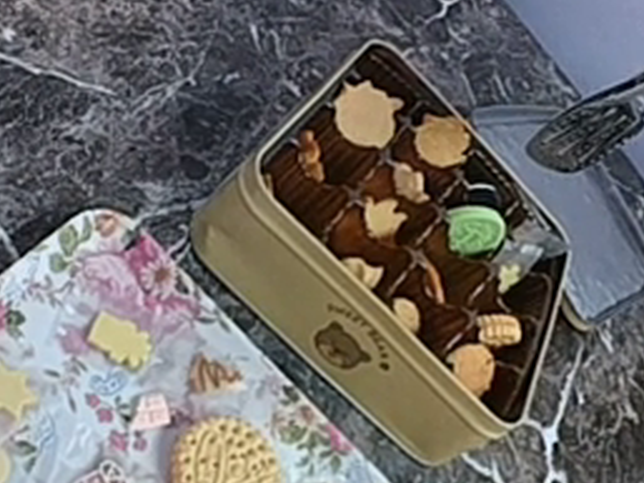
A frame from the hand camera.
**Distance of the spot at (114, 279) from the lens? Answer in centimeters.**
36.5

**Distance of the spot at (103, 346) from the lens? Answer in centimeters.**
34.2

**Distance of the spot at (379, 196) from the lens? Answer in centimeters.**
44.7

